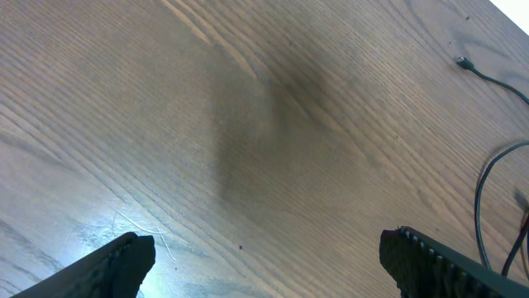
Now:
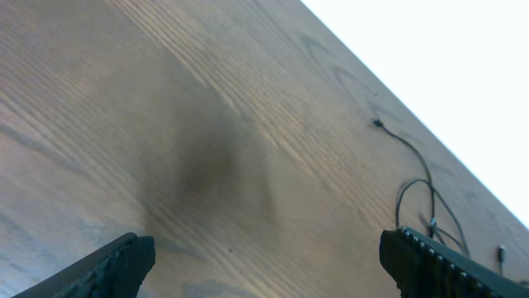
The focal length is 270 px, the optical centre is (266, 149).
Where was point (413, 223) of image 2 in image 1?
[502, 204]
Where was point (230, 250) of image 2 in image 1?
[240, 247]
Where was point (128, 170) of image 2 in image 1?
[119, 163]
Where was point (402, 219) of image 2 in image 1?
[486, 199]
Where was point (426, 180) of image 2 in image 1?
out of view
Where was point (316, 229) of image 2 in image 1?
[354, 218]
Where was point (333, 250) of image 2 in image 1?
[376, 242]
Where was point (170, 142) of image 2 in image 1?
[166, 124]
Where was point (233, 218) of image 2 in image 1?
[245, 210]
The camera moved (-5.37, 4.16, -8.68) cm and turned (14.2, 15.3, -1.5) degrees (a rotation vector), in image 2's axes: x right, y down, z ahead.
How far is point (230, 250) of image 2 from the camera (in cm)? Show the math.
Match in image 1: (240, 247)
Lens distortion: small
Without the rotation = (240, 247) rotated by (-14.2, -15.3, 1.5) degrees = (149, 342)
Parallax in y = 342 - 250 = 92 px
Pixels from centre = 342 - 149 = 193 px
Depth = (focal length · move down - pixels from centre · move ahead) / parallax = (270 · 4.16 - 193 · (-8.68)) / 92 = (1123.2 - (-1675.24)) / 92 = 2798.44 / 92 = 30.4 cm
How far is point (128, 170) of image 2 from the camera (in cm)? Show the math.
Match in image 1: (119, 163)
Lens distortion: small
Without the rotation = (119, 163) rotated by (-14.2, -15.3, 1.5) degrees = (-7, 238)
Parallax in x = -7 - 128 = -135 px
Pixels from centre = -7 - 266 = -273 px
Depth = (focal length · move right - pixels from centre · move ahead) / parallax = (270 · (-5.37) - (-273) · (-8.68)) / (-135) = (-1449.9 - 2369.64) / (-135) = -3819.54 / (-135) = 28.3 cm
